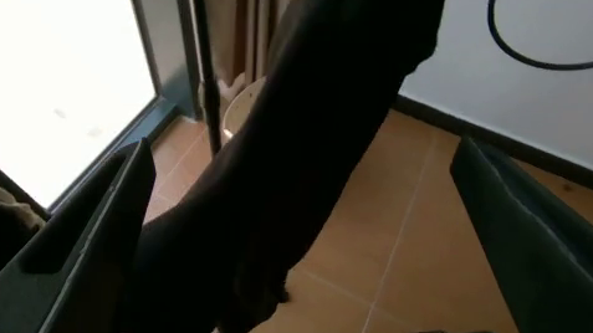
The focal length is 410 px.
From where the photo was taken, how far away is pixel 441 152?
5.199 ft

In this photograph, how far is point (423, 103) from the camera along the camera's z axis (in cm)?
159.9

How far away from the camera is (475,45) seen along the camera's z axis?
4.367ft

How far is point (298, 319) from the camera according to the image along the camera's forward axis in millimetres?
1193

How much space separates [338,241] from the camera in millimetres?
1344

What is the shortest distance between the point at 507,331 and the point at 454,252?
26.7cm

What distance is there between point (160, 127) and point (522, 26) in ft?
4.119

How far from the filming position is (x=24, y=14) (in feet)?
3.338

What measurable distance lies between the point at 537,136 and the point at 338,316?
0.954 metres

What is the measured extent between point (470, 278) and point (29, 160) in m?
1.438

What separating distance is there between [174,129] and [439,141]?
1.039 metres

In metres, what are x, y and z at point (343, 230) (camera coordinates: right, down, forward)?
(0.156, 0.215, 1.369)

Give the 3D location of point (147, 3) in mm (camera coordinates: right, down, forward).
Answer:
(-465, -509, 1228)

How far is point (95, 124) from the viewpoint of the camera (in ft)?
4.501

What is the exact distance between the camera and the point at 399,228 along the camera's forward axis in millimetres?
1391

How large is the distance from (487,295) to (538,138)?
60.2 centimetres

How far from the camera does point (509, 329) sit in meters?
1.216

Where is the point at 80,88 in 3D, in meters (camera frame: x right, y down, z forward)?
(-0.701, -0.252, 1.266)
